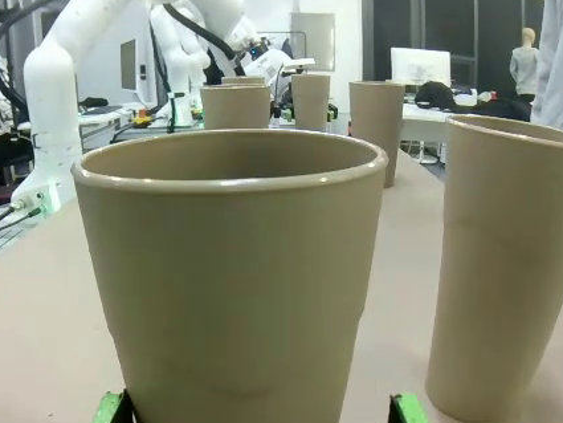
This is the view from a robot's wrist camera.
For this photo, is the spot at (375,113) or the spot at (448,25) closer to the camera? the spot at (375,113)
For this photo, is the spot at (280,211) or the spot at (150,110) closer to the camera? the spot at (280,211)
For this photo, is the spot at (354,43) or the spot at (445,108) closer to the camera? the spot at (445,108)
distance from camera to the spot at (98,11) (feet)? 3.0 feet
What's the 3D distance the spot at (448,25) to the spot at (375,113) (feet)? 18.7 feet
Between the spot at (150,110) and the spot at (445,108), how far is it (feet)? 6.3 feet
